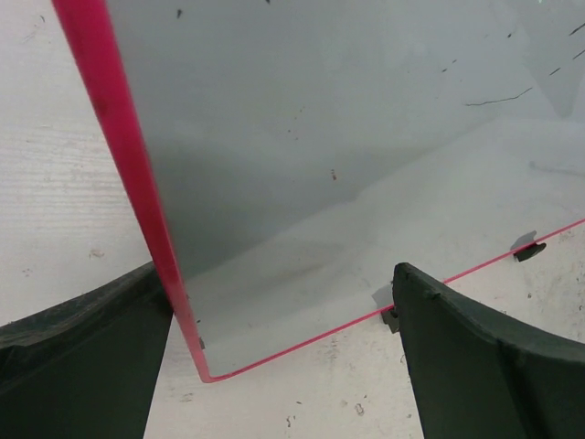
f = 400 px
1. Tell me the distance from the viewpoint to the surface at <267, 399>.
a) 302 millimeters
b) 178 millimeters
a)
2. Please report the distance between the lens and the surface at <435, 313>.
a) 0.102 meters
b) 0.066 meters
a)
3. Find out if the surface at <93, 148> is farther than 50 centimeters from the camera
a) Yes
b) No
b)
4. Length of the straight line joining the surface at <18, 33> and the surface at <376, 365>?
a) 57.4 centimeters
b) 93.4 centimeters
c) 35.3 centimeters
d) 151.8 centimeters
c)
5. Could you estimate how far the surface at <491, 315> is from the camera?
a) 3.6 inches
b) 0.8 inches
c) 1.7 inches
a)
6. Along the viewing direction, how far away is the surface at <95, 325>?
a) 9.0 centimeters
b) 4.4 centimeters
a)
